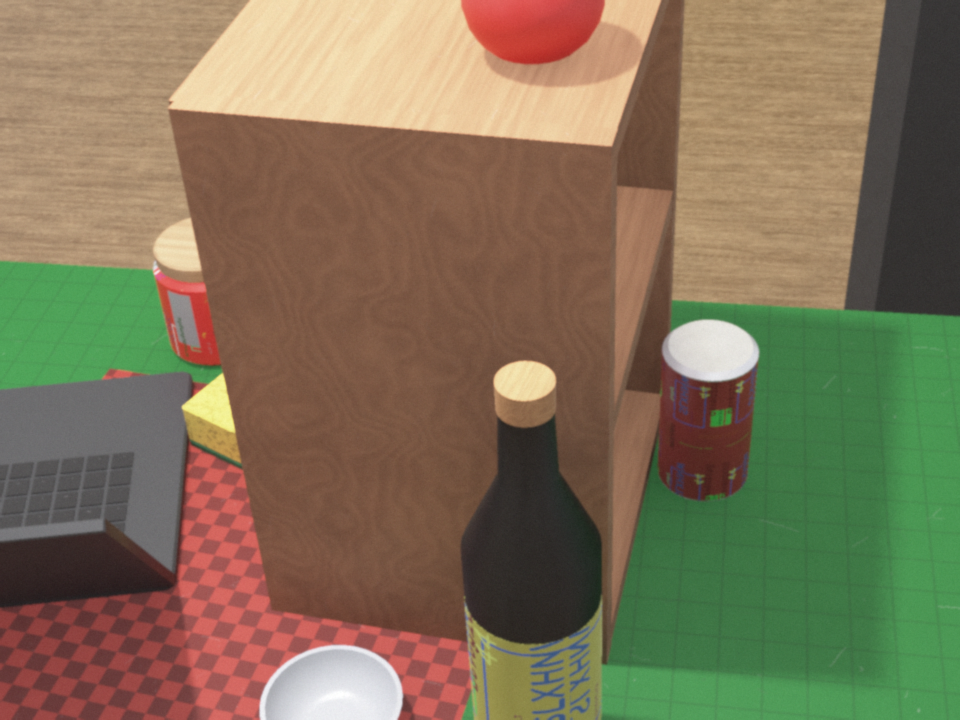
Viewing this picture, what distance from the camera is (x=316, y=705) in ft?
3.063

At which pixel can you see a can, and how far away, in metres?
(706, 409), 1.003 metres

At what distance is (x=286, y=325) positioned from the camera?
32.81 inches

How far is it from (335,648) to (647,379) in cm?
33.6

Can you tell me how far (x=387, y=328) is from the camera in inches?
32.13

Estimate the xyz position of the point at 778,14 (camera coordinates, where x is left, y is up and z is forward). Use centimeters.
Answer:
(-75.7, 87.6, 371.4)

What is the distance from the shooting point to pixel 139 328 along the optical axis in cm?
125.9

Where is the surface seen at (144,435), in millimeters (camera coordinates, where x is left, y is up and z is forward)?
(259, -58, 1132)

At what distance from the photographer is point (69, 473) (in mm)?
1103

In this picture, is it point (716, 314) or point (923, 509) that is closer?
point (923, 509)

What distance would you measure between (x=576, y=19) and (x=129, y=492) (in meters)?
0.535

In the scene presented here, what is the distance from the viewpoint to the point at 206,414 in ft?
3.621

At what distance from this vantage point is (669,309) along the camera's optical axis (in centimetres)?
108.5

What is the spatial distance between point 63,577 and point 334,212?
332 mm

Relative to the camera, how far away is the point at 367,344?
0.827 meters

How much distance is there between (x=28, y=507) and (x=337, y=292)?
39.5 cm

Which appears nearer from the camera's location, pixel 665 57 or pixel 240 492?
pixel 665 57

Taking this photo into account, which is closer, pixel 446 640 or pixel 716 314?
pixel 446 640
